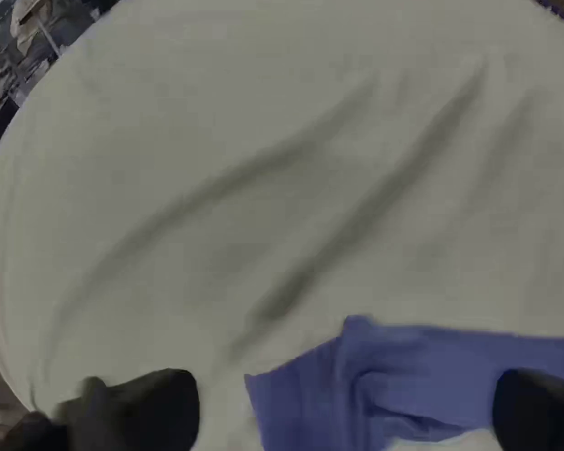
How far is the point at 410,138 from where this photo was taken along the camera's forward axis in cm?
19.3

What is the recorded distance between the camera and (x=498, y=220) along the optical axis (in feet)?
0.522

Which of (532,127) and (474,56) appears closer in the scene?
(532,127)

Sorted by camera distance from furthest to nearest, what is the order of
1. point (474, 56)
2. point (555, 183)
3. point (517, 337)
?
1. point (474, 56)
2. point (555, 183)
3. point (517, 337)

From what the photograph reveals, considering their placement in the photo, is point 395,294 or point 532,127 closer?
point 395,294

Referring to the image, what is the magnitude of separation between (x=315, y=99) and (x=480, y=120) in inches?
6.65

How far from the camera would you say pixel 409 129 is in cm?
19.6

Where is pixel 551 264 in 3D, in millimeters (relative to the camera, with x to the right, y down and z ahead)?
(231, 31, 137)

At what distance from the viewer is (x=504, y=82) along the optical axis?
8.58 inches

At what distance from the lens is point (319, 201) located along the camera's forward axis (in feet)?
0.593

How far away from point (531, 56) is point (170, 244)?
61.4 centimetres

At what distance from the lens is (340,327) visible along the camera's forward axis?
151 millimetres

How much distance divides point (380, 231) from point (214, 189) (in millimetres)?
125

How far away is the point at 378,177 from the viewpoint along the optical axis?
0.598ft

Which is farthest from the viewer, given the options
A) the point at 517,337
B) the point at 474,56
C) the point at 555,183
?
the point at 474,56

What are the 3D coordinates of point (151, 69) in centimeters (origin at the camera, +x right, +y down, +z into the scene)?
(-17.8, -19.7, 27.6)

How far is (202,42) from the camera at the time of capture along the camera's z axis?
0.283 metres

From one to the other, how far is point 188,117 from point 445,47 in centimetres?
32.7

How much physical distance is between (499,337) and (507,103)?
271mm

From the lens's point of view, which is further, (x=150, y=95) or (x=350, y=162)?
(x=150, y=95)

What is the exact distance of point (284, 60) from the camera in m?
0.244

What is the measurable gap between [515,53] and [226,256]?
527 millimetres

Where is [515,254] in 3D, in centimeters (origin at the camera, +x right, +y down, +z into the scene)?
(18.3, 2.1, 14.7)
